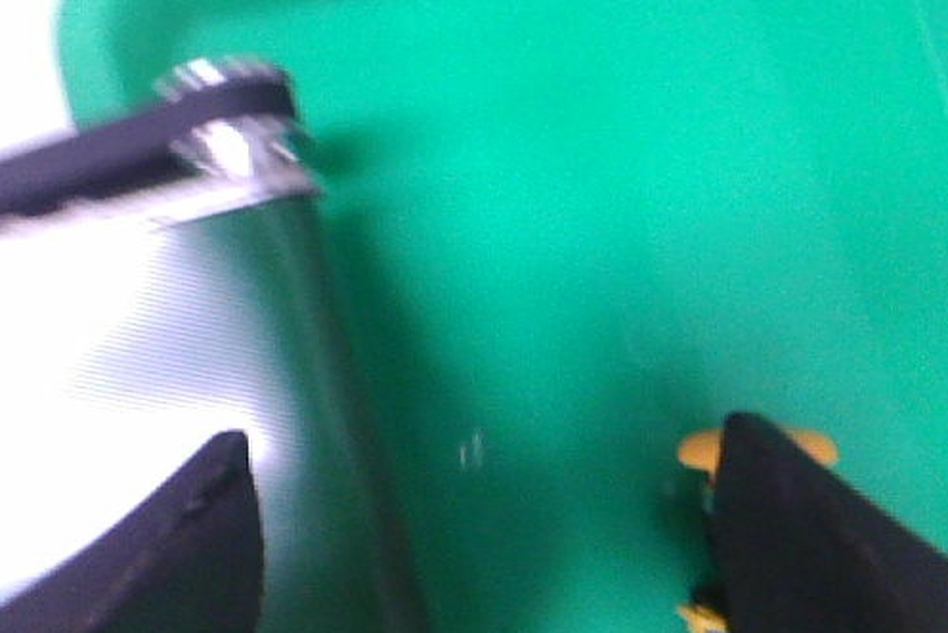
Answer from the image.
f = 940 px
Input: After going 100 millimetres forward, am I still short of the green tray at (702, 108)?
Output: yes
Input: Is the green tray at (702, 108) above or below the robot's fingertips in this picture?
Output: above
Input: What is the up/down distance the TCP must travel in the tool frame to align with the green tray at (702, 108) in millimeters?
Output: 10 millimetres up
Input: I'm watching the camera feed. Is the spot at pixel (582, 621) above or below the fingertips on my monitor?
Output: below
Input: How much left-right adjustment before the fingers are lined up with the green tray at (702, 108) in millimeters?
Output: 60 millimetres to the right
